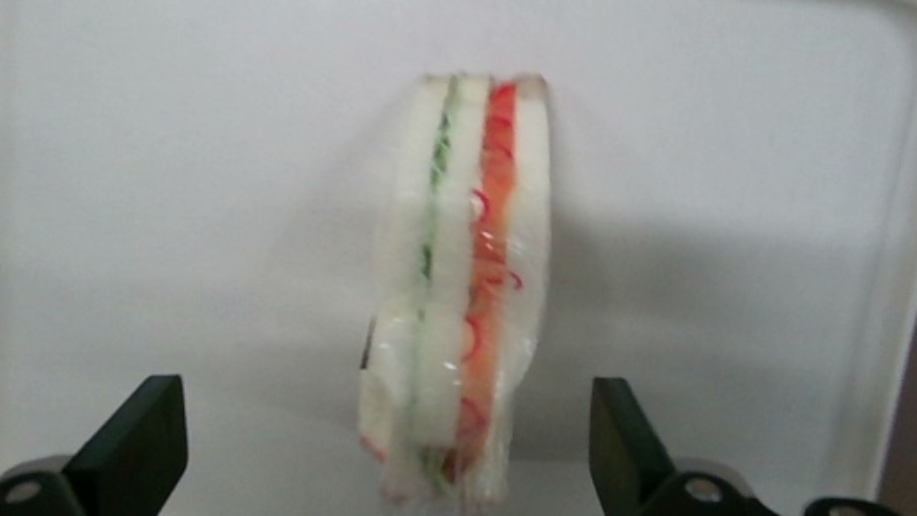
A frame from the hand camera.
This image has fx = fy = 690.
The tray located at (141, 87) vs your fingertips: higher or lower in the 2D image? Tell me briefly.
The tray located at (141, 87) is higher in the 2D image.
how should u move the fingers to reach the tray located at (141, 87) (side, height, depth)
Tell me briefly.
Travel 4.2 inches left, 2.5 inches up and 4.8 inches forward.
